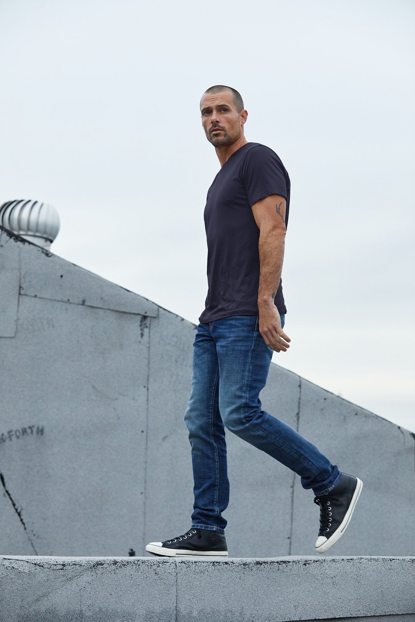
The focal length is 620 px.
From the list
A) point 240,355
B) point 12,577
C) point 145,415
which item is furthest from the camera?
point 145,415

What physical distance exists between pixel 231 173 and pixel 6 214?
4155 mm

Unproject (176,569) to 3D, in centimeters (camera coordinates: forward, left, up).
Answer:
(240, 12, -100)

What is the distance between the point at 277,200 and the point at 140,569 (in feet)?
5.21

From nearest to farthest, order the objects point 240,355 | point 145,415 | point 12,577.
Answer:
point 12,577, point 240,355, point 145,415

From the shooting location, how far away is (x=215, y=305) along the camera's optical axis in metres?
2.83

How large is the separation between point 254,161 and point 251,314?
669mm

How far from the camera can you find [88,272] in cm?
504

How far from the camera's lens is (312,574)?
2664 millimetres

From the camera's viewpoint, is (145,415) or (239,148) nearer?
(239,148)

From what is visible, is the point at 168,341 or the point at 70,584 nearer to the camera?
the point at 70,584

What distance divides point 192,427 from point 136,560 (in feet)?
2.15

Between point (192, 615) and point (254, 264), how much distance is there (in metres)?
1.45

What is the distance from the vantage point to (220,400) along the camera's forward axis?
2.70m

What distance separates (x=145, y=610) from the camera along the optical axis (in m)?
2.33

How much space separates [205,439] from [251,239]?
3.03ft

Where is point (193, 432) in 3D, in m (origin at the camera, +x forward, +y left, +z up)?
(2.83, 0.07, -0.56)

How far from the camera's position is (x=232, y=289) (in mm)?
2762

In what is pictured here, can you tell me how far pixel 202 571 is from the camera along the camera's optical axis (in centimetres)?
244

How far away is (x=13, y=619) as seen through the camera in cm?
220

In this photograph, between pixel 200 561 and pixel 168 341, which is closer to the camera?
pixel 200 561

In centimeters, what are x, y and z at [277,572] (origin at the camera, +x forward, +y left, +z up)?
(259, -29, -109)

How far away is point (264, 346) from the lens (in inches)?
107
